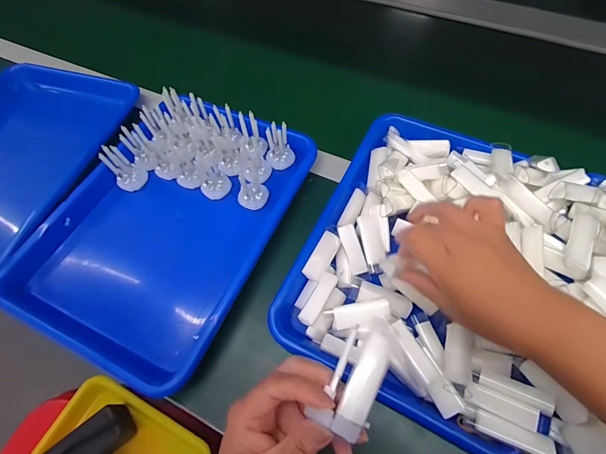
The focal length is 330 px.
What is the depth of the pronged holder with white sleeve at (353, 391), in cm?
21.9
